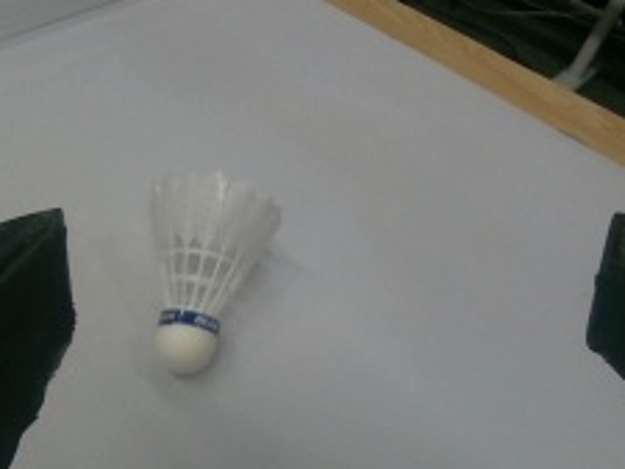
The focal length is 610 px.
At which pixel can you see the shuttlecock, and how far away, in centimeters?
(204, 262), 24.9 centimeters

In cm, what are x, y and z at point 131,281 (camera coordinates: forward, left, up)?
(27.8, 8.5, -2.2)

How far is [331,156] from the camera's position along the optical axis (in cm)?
36.4

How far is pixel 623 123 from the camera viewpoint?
0.488 metres

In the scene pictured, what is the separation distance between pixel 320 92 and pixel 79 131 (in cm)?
16.1

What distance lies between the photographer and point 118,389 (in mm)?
244

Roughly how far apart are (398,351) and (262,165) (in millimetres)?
133

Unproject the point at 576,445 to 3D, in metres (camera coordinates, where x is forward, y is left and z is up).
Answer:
(0.270, -0.112, -0.090)

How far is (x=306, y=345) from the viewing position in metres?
0.276

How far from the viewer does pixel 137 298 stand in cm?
27.3

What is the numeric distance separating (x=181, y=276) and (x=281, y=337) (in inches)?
2.23

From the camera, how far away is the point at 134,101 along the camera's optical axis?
0.364m

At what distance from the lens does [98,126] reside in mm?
343

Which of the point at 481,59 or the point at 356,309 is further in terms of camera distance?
the point at 481,59

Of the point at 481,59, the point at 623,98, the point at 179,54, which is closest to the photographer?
the point at 179,54

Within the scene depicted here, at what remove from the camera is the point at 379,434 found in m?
0.256

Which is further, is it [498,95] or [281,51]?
[498,95]

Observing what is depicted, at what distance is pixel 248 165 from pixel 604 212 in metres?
0.217
